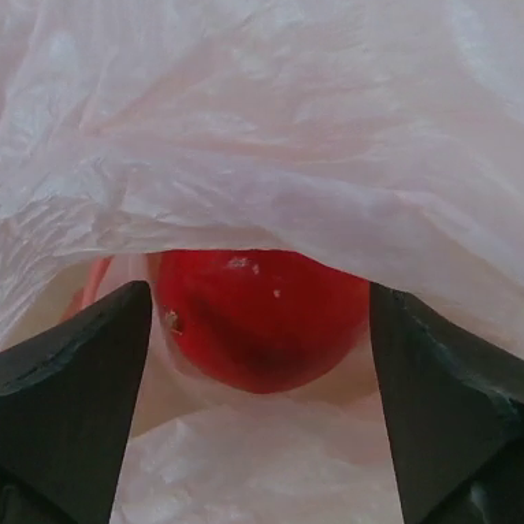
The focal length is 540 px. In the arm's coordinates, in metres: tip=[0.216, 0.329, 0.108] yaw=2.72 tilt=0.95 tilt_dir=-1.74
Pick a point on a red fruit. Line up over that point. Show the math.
Red fruit: at (264, 320)
Where the gripper would land: (258, 291)
Error right in the image ≈ 0.001 m
Error up in the image ≈ -0.007 m
Image right, in the arm's axes = (cos(yaw), sin(yaw)) = (cos(2.72), sin(2.72)) = (-0.912, 0.409)
Image up, in the arm's axes = (-sin(yaw), cos(yaw)) = (-0.409, -0.912)
Move = error right × image right + error up × image up = 0.001 × (-0.912, 0.409) + (-0.007) × (-0.409, -0.912) = (0.002, 0.007) m
Target = tip + move = (0.216, 0.329) + (0.002, 0.007) = (0.218, 0.336) m
Distance to move = √(0.002² + 0.007²) = 0.007 m
Lined up before the move (within 0.02 m)? 0.007 < 0.02, so yes
